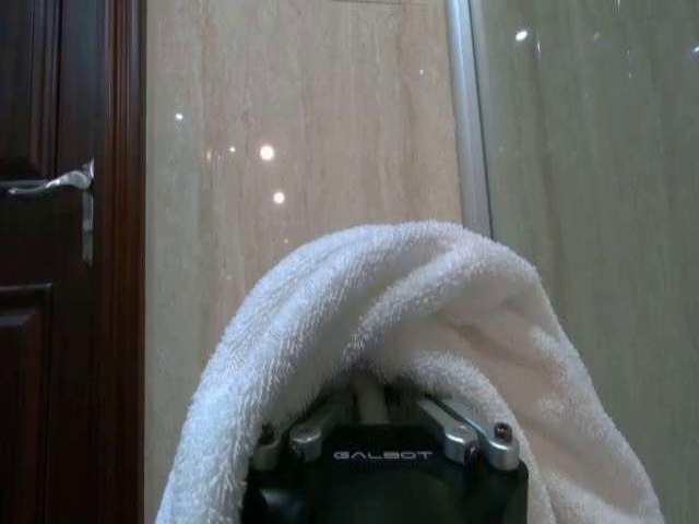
Seen from the camera, the point at (494, 353) lies at a depth of 152 mm.
Of the two, the point at (352, 332) and the point at (480, 82), the farther is the point at (480, 82).
The segment joining the point at (352, 332) and the point at (551, 419) has a length of 89 mm.
The point at (520, 47) appears at a camera distance of 619 mm.
Of the two, the point at (656, 219) and the point at (551, 419), the one nearest the camera is the point at (551, 419).
In this image, the depth of the point at (457, 424) is roughly 125 mm.
Taking depth into account, the point at (656, 219) and the point at (520, 47) are 328 mm apart.
A straight line from the point at (480, 82) to the point at (457, 424) would be 539 mm long.
